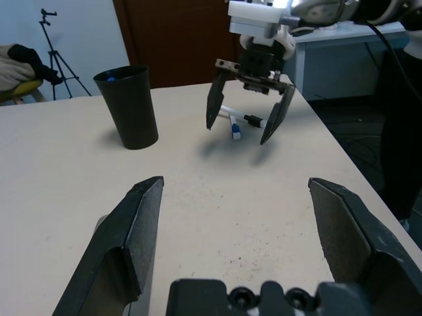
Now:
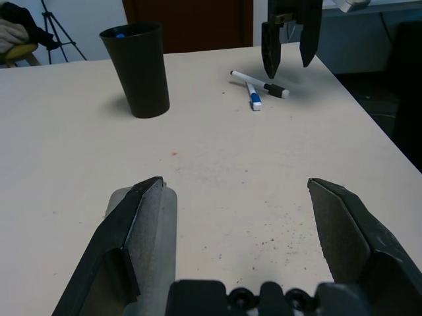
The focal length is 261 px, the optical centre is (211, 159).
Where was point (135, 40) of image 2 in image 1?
[123, 82]
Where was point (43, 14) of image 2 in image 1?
[49, 52]
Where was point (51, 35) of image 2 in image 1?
[56, 72]
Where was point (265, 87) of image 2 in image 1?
[245, 118]
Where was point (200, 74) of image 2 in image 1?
[188, 107]
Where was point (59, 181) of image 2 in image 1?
[53, 209]
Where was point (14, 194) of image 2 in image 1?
[11, 223]
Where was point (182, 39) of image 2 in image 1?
[179, 71]
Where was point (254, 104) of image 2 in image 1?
[234, 134]
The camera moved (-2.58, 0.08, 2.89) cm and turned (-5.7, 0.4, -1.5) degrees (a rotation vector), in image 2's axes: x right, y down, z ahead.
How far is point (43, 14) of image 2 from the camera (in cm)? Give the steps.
In image 1: (49, 52)
Lens distortion: small
Without the rotation = (49, 52) rotated by (5.7, -0.4, 1.5) degrees = (42, 15)
Parallax in x = 42 - 43 = -1 px, too small to triangulate
Depth by eye: about 176.8 cm
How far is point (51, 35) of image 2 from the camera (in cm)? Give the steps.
In image 1: (56, 72)
Lens distortion: small
Without the rotation = (56, 72) rotated by (5.7, -0.4, 1.5) degrees = (50, 37)
Parallax in y = 37 - 35 = 2 px, too small to triangulate
Depth by eye: about 138.0 cm
